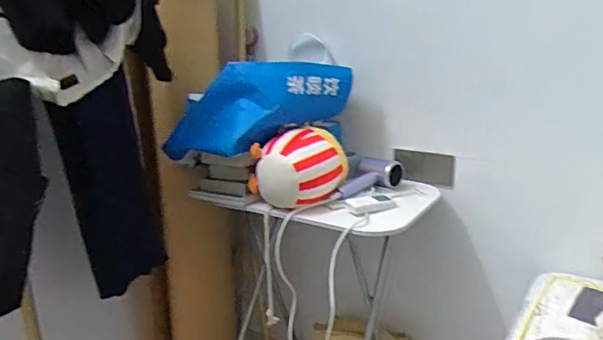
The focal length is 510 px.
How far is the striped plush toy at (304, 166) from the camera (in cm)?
131.6
